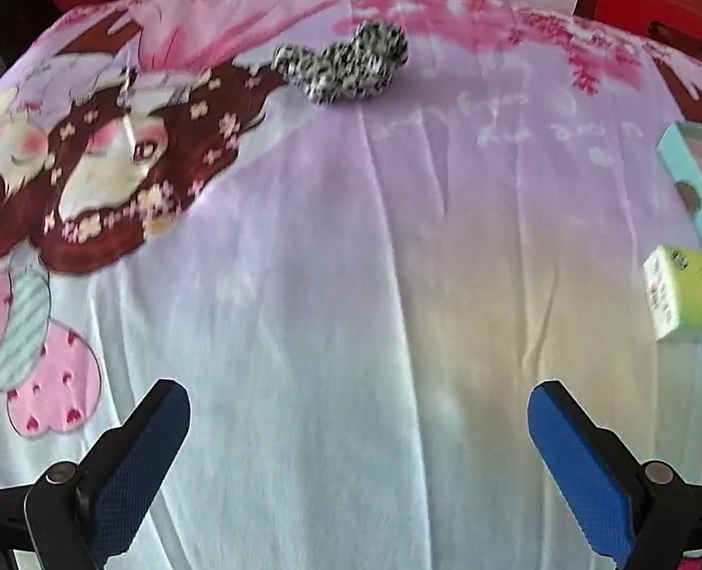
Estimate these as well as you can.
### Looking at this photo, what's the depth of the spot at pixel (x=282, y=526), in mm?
140 millimeters

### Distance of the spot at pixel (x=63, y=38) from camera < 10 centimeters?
nope

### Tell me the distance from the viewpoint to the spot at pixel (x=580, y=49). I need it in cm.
30.5 centimeters

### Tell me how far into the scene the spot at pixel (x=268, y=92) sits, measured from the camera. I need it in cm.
25.8 centimeters

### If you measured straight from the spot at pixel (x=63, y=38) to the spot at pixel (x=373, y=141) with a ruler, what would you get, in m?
0.361 meters

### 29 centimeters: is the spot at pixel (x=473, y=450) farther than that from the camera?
nope

